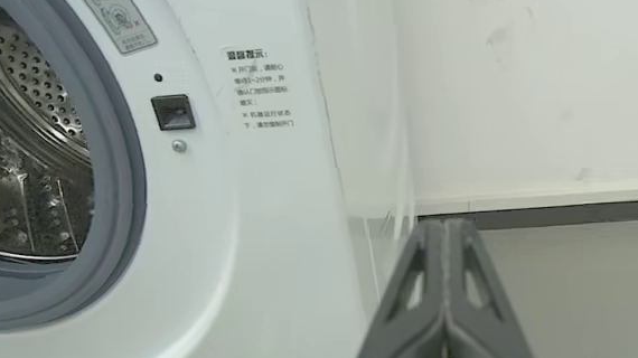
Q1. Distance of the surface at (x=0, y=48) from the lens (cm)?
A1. Close to 82.1 centimetres.

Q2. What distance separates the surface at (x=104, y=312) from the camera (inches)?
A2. 19.0 inches from the camera.

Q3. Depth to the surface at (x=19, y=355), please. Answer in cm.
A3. Looks like 52.2 centimetres.

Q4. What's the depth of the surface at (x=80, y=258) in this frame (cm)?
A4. About 44.9 centimetres.

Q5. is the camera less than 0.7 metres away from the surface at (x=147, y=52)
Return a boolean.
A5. True

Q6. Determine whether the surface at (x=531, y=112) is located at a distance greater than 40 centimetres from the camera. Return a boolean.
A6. True

